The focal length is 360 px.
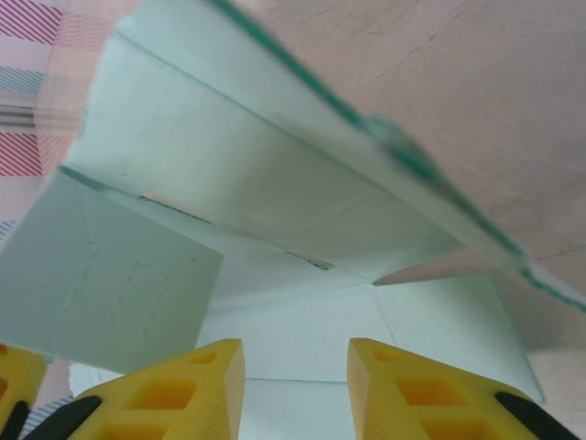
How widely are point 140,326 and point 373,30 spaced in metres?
0.123

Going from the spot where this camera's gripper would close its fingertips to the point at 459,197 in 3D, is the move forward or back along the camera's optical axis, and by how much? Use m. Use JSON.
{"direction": "forward", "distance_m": 0.020}

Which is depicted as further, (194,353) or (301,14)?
(301,14)

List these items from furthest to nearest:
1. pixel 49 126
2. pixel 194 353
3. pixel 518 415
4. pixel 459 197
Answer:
pixel 49 126, pixel 459 197, pixel 194 353, pixel 518 415

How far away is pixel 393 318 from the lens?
0.444 feet

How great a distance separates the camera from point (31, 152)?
71.4 cm

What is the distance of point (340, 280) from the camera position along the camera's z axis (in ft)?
0.485

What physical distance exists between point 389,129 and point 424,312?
0.215 feet

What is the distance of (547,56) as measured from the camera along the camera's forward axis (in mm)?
93

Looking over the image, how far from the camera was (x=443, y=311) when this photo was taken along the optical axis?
12.0cm

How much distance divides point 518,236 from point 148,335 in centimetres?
10.4

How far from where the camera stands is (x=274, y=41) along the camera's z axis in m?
0.168

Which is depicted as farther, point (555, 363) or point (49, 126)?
point (49, 126)

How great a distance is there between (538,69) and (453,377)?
83 mm

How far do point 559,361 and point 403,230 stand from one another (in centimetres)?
5.5

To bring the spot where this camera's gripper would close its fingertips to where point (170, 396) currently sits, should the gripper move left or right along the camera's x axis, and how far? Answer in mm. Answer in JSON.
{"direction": "left", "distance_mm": 25}

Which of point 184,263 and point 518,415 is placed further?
point 184,263

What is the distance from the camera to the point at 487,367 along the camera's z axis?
11.2cm

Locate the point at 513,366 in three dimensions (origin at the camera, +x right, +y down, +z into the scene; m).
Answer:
(0.067, 0.043, 0.106)

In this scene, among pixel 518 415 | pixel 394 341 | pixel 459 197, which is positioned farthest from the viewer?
pixel 394 341

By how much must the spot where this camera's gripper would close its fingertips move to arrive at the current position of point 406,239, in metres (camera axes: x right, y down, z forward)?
(0.038, -0.029, 0.028)

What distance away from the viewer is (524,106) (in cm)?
9.8

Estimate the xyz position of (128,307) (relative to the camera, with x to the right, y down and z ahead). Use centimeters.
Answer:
(-3.9, 2.1, 8.6)

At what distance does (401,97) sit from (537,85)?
4.0 cm

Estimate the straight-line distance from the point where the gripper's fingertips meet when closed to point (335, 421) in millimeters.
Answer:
92

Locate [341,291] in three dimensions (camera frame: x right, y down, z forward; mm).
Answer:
(23, 30, 153)

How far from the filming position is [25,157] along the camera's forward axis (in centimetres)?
70.6
